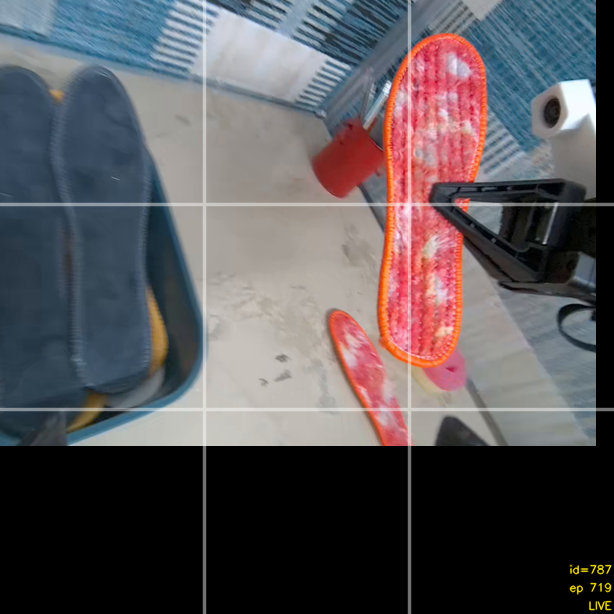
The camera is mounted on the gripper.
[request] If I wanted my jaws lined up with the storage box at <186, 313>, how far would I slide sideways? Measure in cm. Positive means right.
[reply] -5.8
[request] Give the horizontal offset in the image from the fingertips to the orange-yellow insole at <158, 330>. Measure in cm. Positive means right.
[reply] -8.1
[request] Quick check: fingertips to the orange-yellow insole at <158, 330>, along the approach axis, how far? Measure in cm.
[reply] 18.0
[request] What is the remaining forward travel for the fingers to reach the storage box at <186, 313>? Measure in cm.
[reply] 18.6
